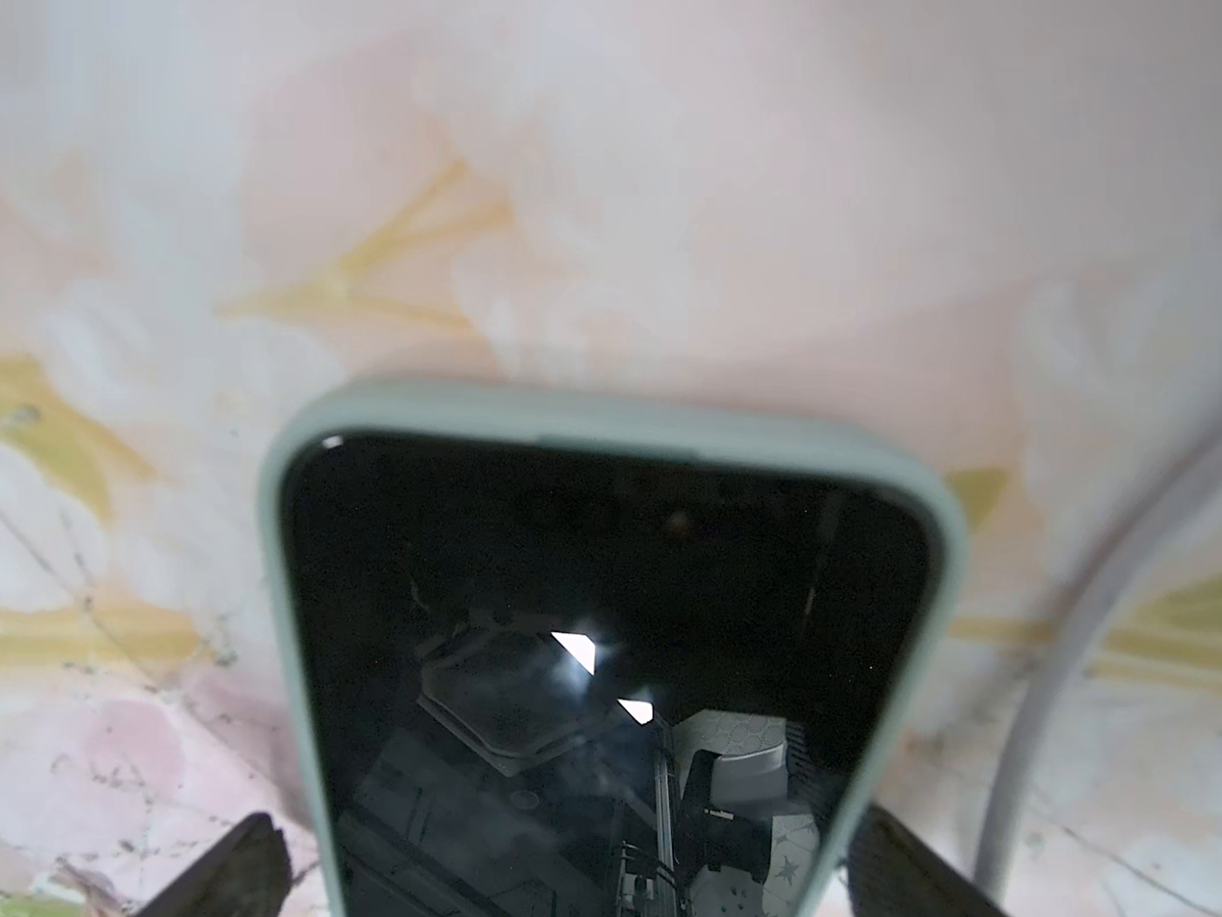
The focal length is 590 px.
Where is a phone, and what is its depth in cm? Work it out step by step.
Pixel: (614, 609)
Opposite edges: (293, 713), (901, 713)
Span in pixels = 901 - 293 = 608 px
True span ≈ 8.0 cm
Depth = focal length × true span / span in pixels = 590 × 8.0 / 608 = 7.8 cm
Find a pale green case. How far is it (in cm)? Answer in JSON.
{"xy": [387, 405], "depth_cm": 6.4}
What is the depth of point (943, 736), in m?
0.085
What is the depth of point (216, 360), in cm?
6.6
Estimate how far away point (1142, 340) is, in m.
0.060
